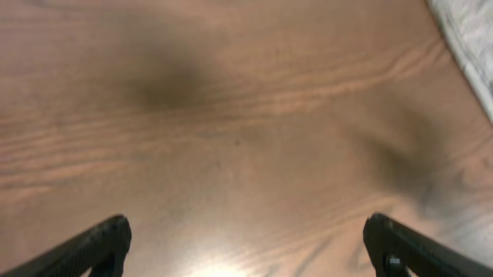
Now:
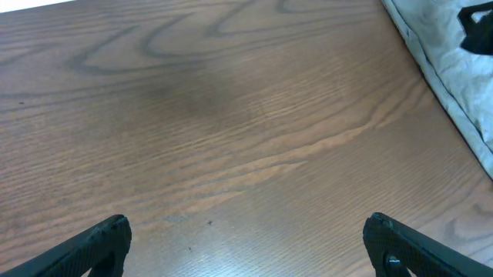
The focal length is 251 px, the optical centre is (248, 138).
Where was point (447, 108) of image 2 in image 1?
[463, 68]
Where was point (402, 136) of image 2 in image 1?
[419, 89]
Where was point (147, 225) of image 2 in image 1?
[177, 139]
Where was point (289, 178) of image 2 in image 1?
[311, 113]
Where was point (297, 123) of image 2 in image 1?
[321, 65]
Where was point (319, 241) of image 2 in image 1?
[336, 174]
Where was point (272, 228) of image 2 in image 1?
[293, 156]
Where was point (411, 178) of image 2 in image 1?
[425, 128]
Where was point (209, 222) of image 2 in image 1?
[235, 144]
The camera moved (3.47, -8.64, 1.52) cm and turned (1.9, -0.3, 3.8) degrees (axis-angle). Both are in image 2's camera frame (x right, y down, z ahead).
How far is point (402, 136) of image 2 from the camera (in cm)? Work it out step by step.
In image 1: (419, 89)
Lens distortion: small
Corrected for the turn = (419, 89) rotated by (-1.9, 0.3, -3.8) degrees = (416, 86)
Shift in y = 86 - 136 = -50 px
Pixels from centre = 86 - 138 = -52 px
Depth = (focal length * move down - pixels from centre * move ahead) / shift = (251 * (-8.64) - (-52) * 1.52) / (-50) = (-2168.64 - (-79.04)) / (-50) = -2089.6 / (-50) = 41.8 cm
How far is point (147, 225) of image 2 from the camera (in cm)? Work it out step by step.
In image 1: (177, 139)
Lens distortion: small
Corrected for the turn = (177, 139) rotated by (-1.9, 0.3, -3.8) degrees = (179, 152)
Shift in y = 152 - 225 = -73 px
Pixels from centre = 152 - 138 = 14 px
Depth = (focal length * move down - pixels from centre * move ahead) / shift = (251 * (-8.64) - 14 * 1.52) / (-73) = (-2168.64 - 21.28) / (-73) = -2189.92 / (-73) = 30.0 cm
